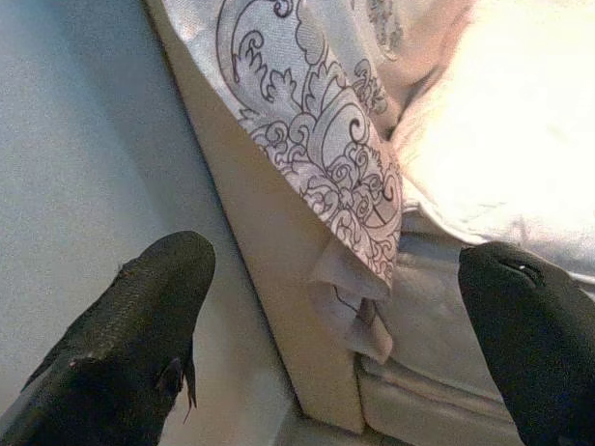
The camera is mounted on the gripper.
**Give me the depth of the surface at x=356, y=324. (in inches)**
20.9 in

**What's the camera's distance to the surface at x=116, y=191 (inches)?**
14.1 in

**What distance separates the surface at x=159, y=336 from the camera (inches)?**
2.8 in

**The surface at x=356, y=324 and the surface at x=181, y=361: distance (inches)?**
18.6 in

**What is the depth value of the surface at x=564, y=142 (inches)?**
18.2 in

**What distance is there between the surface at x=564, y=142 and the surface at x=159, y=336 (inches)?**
20.9 in

